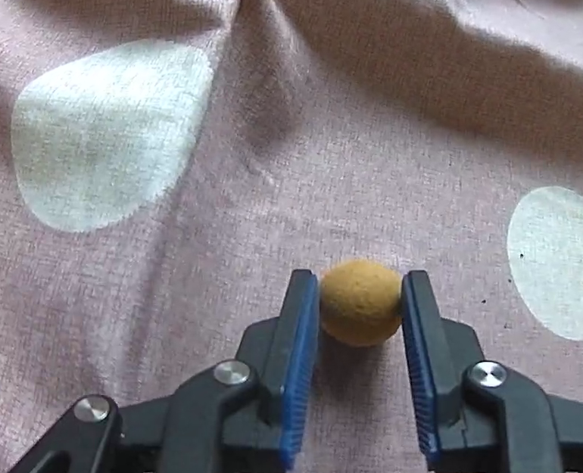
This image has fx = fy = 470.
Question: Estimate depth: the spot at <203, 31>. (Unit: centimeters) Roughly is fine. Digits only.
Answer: 13

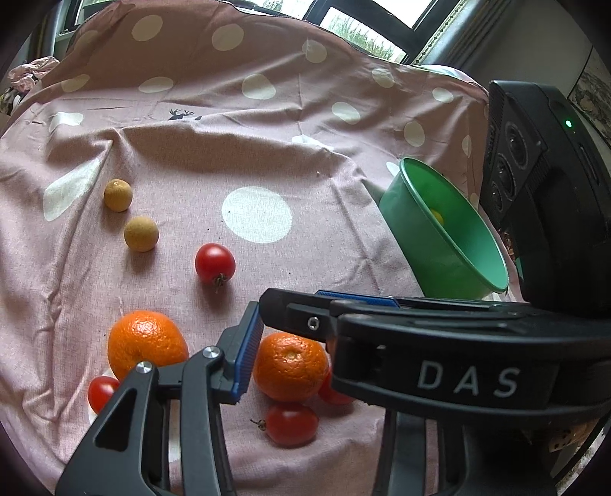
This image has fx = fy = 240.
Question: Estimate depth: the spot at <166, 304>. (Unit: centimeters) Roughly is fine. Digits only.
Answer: 13

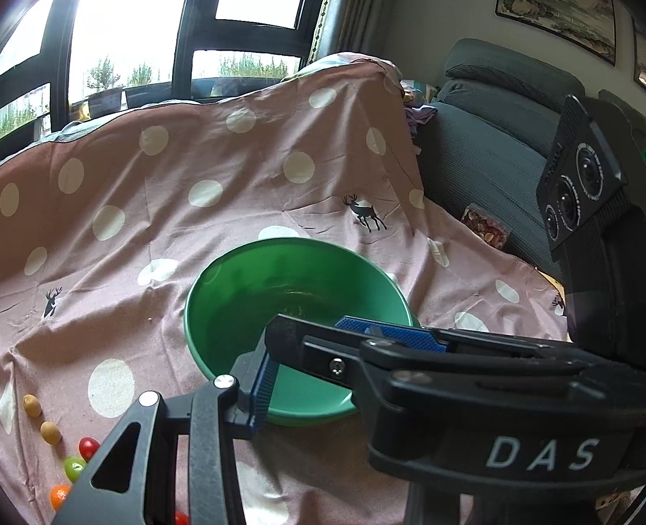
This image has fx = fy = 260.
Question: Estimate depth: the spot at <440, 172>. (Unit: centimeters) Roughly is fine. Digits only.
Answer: 61

